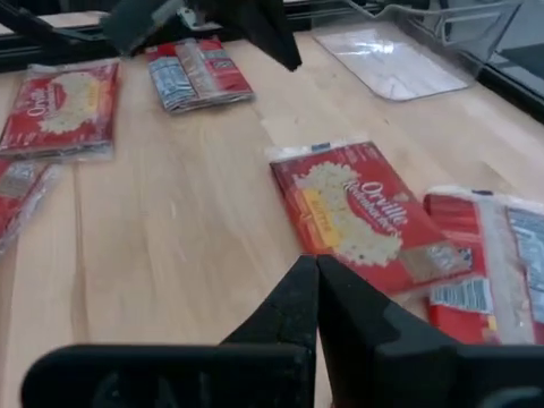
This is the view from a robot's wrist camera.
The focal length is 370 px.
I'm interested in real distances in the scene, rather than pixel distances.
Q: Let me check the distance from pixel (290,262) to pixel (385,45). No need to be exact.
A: It comes to 0.40 metres.
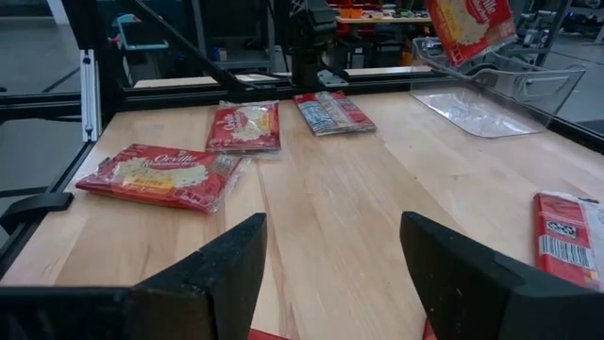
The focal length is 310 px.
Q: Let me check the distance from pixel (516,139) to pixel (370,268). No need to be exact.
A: It comes to 0.37 metres.
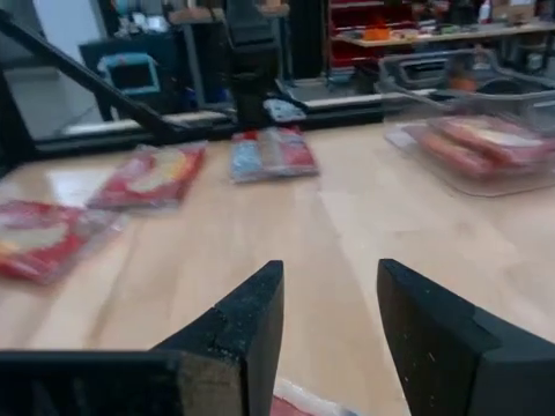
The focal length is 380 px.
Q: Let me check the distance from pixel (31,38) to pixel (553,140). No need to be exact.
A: It comes to 0.63 metres.
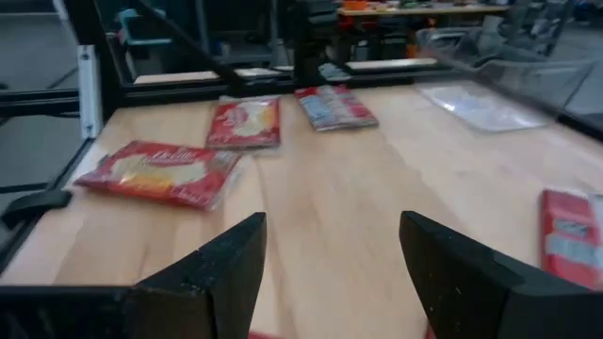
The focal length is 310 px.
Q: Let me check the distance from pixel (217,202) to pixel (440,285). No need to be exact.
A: It comes to 0.27 metres.
